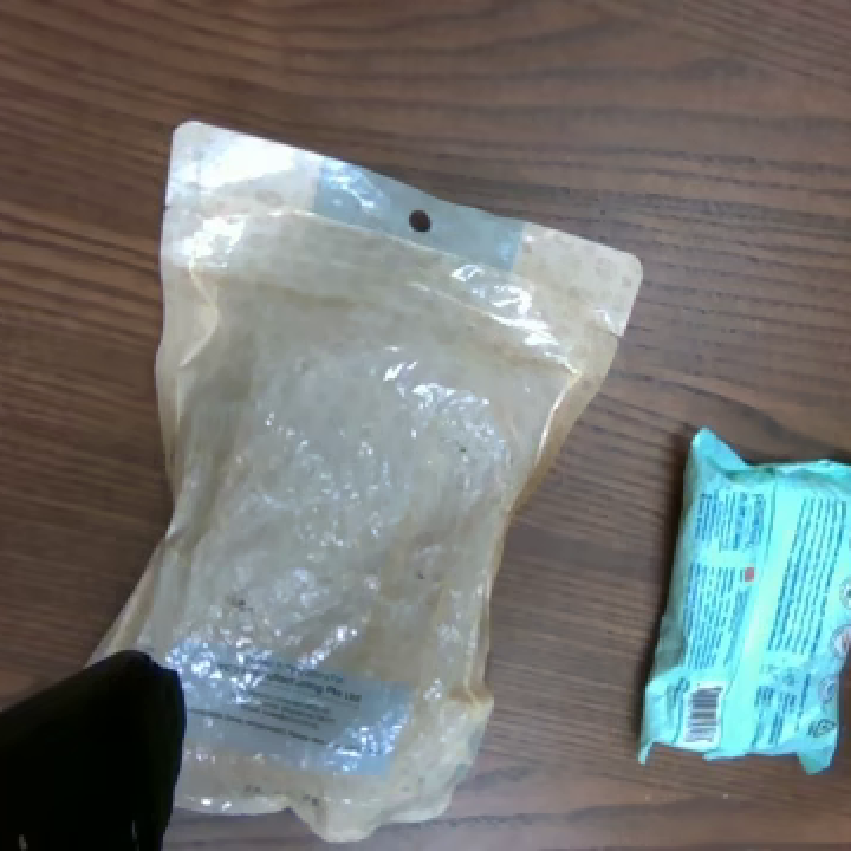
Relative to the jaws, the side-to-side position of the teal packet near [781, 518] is 8.9cm to the right.
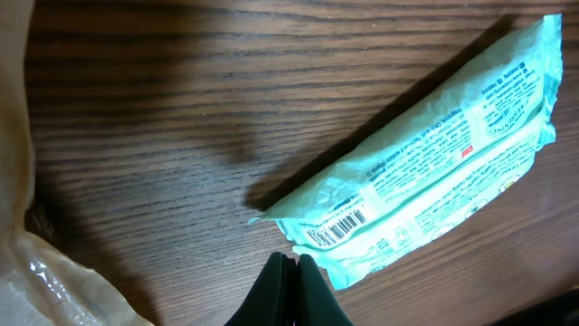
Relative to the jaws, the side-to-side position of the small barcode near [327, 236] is 1.5cm to the right.
